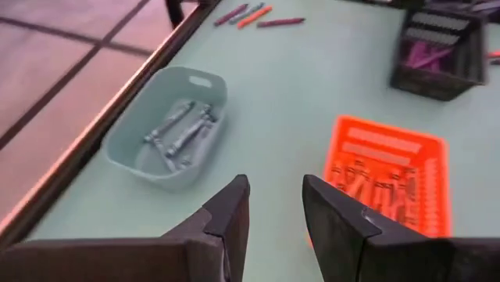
Operator: how far is the teal tray seen at 176,128 in front of gripper along the direction its pointing
Use a full sentence.
Robot: Along where the gripper points, the separation between its tips and the teal tray seen at 176,128 is 0.259 meters.
Operator: How far left or right of the fingertips is the orange tray seen at 387,176? Use a full sentence.
Robot: Lining my fingers up with the orange tray seen at 387,176 takes a sideways move of 0.159 meters right.
Operator: What's the along-axis gap between the gripper tips and the orange tray seen at 387,176? Use a full sentence.
Robot: To be level with the orange tray seen at 387,176, the gripper must still advance 0.186 meters.
Operator: The gripper must shift which way to line up with the teal tray seen at 176,128, left or right? Use a full sentence.
Robot: The teal tray seen at 176,128 is positioned to the gripper's left.
